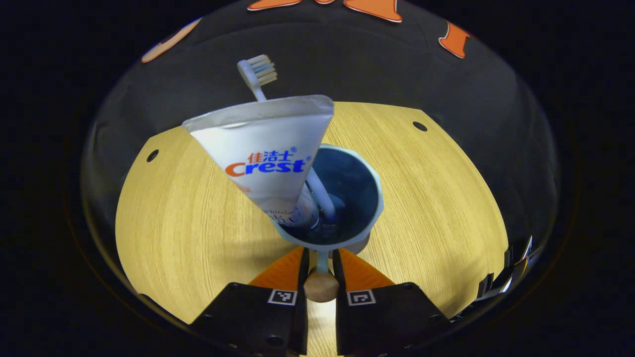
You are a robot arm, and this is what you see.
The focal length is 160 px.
Please identify which of the wooden knob at (321, 287) and the spot at (443, 234) is nearest the camera. Answer in a sentence. Between the wooden knob at (321, 287) and the spot at (443, 234), the one more in the foreground is the wooden knob at (321, 287).
Between the spot at (274, 97) and the light wooden desktop at (436, 198), which is further from where the shot was taken? Answer in a sentence. From the camera's viewpoint, the farther of the light wooden desktop at (436, 198) and the spot at (274, 97) is the spot at (274, 97).
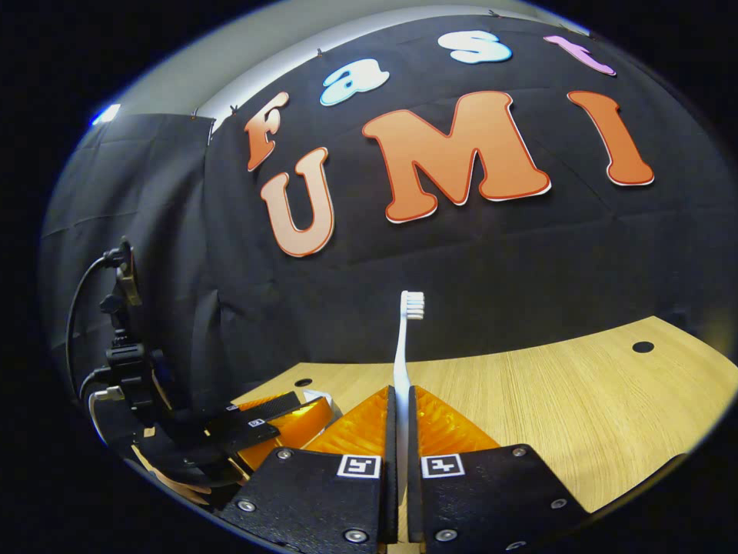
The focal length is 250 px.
Please identify which of the spot at (499, 427) and the spot at (348, 229) is nearest the camera. Answer in a sentence. Between the spot at (499, 427) and the spot at (348, 229), the one more in the foreground is the spot at (499, 427).
Between the spot at (325, 362) and the spot at (330, 377), which is further from where the shot was taken? Answer in a sentence. From the camera's viewpoint, the farther of the spot at (330, 377) and the spot at (325, 362) is the spot at (325, 362).
